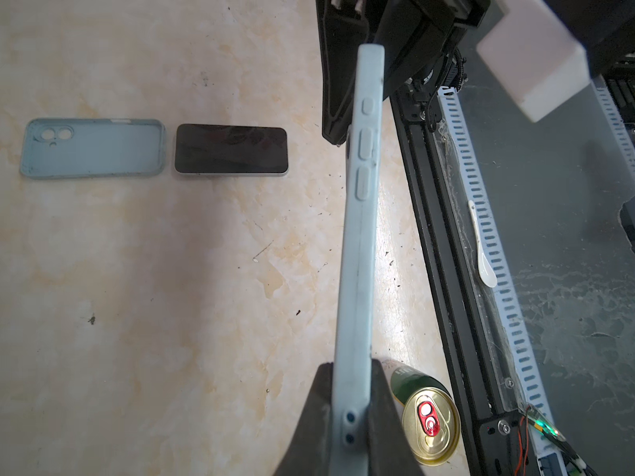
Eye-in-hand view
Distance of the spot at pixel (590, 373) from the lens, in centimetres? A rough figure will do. 35
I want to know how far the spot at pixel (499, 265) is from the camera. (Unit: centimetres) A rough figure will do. 38
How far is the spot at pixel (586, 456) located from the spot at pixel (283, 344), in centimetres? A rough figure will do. 43
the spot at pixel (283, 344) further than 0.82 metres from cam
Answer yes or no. no
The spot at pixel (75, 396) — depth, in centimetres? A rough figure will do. 31
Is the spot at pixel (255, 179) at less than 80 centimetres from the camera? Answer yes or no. yes
